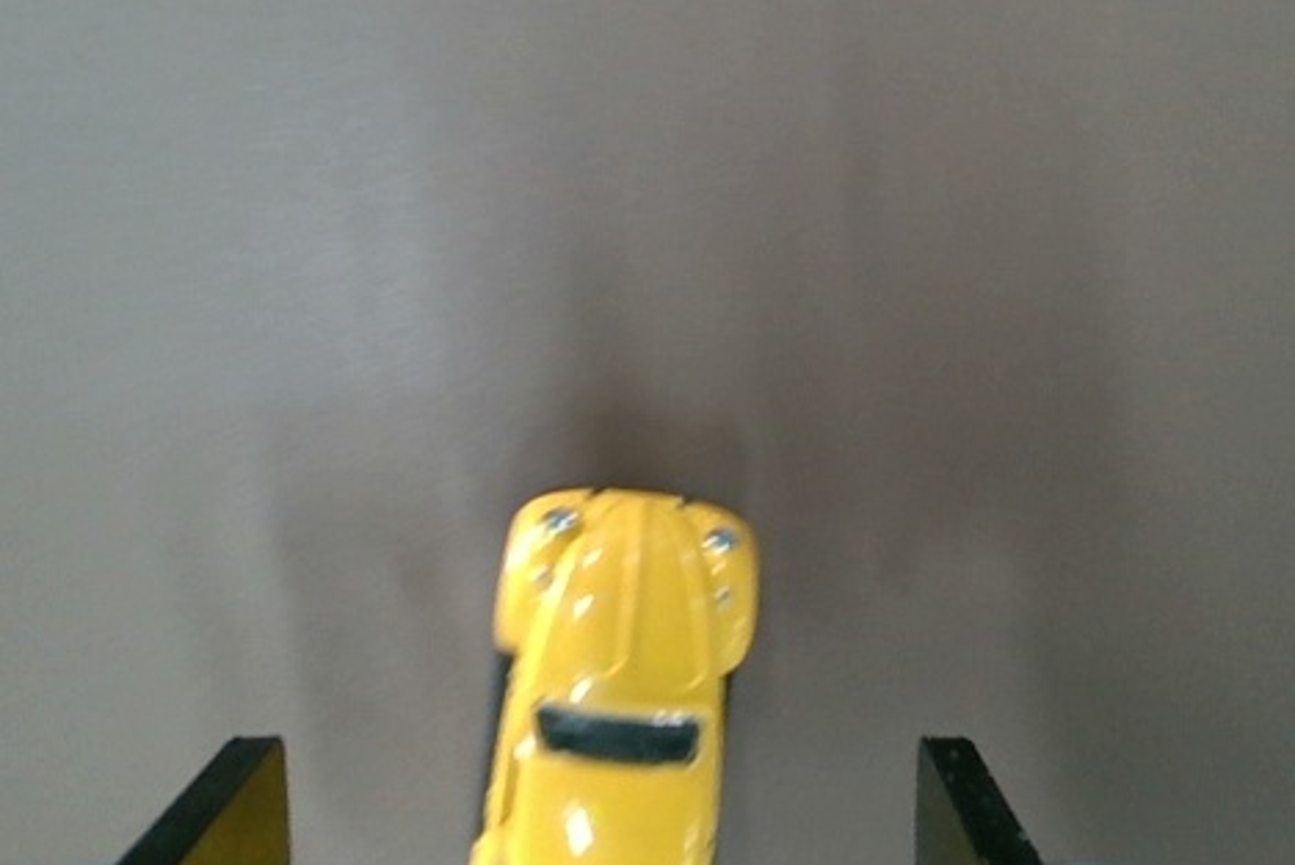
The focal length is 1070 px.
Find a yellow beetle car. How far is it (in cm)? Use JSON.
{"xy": [622, 584], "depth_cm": 18.1}
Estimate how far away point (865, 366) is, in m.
0.213
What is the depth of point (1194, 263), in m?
0.217
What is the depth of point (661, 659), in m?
0.179
